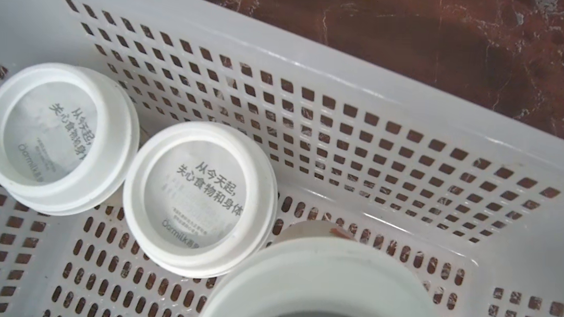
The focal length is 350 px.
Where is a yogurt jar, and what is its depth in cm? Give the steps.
Position in the image: (201, 180)
Endpoints: (138, 242), (262, 151)
Span in pixels = √((262 - 138)² + (242 - 151)²) = 154 px
Real span ≈ 6.9 cm
Distance = focal length × real span / span in pixels = 350 × 6.9 / 154 = 15.7 cm
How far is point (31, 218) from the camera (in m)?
0.22
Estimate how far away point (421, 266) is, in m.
0.24
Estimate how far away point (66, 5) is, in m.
0.18
